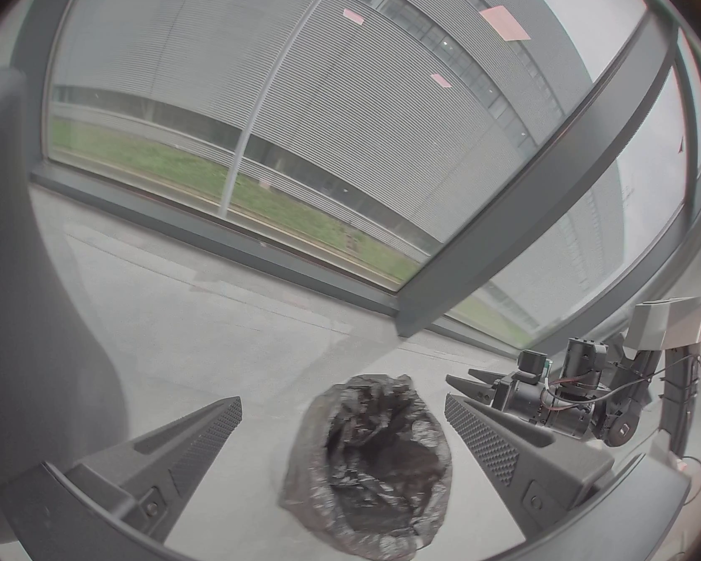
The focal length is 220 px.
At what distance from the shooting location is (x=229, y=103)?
14.10 inches

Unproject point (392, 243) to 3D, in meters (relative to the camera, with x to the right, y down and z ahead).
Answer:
(0.133, -0.116, 0.682)

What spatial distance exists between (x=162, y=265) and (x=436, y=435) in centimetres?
66.7

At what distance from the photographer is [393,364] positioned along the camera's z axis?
65.6 centimetres

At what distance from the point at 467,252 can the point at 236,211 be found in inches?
26.87

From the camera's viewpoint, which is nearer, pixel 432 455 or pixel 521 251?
pixel 432 455

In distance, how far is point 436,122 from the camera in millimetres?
434

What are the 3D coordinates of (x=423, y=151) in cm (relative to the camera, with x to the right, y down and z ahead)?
(18.3, -32.2, 48.5)

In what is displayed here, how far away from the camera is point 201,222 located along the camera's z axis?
0.516 m

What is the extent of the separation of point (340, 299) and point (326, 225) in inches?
9.58

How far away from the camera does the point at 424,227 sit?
647 mm

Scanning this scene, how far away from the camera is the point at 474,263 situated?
583 mm

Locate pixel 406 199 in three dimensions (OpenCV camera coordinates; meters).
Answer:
(0.157, -0.224, 0.581)

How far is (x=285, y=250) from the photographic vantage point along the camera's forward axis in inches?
25.18

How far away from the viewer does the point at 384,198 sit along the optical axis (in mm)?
574

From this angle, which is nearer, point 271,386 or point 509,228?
point 271,386

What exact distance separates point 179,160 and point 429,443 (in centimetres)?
79.1

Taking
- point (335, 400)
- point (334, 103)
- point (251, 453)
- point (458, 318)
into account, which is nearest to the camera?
point (335, 400)

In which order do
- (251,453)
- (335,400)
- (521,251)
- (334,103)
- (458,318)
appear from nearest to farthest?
(335,400) → (251,453) → (334,103) → (521,251) → (458,318)

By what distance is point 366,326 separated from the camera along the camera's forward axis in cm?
69.9

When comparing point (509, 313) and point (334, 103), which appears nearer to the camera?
point (334, 103)

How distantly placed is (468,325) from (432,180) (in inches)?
32.91

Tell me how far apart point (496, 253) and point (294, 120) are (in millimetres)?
603
